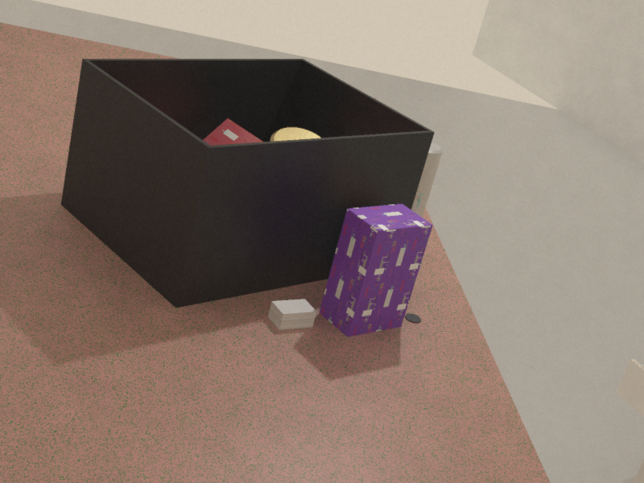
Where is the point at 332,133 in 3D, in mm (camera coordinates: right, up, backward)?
(16, 170, -1660)

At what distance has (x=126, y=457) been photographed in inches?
41.27

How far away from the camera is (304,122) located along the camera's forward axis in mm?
1704

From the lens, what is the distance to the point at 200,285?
1.34 m

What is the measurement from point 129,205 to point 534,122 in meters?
4.87

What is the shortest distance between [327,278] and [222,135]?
0.877 feet

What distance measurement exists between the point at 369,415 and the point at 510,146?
4404 mm

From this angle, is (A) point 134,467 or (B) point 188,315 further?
(B) point 188,315

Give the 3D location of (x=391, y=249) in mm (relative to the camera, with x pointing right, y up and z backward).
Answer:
(88, -11, -1341)

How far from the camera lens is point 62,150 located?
5.574 ft

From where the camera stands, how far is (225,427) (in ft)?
3.72

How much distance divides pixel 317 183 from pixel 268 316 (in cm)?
18.7

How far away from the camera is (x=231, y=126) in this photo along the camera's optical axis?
5.166 ft

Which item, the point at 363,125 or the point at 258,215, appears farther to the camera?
the point at 363,125

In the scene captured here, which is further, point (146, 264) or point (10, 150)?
point (10, 150)

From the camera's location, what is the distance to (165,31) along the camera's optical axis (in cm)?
587.2

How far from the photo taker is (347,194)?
1450 millimetres
